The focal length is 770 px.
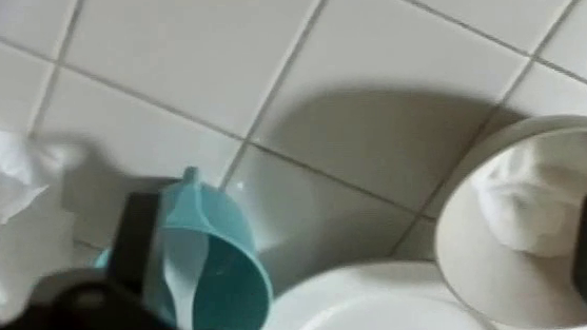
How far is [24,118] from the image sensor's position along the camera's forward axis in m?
0.422

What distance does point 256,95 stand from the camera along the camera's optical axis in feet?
1.363

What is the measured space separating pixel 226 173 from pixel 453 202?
0.128 meters

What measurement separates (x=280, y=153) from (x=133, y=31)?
10.7 cm

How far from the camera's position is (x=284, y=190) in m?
0.449

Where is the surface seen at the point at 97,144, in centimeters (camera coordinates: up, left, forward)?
(1.1, 11.2, 43.2)

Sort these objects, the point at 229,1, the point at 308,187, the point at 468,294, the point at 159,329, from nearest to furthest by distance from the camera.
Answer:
the point at 159,329 < the point at 229,1 < the point at 468,294 < the point at 308,187

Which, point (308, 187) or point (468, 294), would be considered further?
point (308, 187)

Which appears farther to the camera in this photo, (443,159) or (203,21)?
(443,159)

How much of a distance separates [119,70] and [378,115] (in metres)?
0.142

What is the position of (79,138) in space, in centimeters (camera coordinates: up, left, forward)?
(1.5, 12.2, 42.9)

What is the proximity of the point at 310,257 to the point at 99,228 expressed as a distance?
5.11 inches

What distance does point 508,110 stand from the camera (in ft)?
1.382

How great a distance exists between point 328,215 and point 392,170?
4.7cm

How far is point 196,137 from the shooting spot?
1.408 feet

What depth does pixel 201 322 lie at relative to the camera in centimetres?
45.3

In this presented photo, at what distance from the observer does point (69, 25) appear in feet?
1.288

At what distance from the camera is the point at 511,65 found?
16.02 inches

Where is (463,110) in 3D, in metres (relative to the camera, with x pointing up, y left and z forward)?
(0.030, -0.090, 0.422)

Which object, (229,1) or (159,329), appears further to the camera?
(229,1)

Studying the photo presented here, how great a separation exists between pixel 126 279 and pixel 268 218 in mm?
337

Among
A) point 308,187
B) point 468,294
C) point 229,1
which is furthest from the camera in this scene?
point 308,187

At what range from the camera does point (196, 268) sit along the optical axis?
17.42 inches
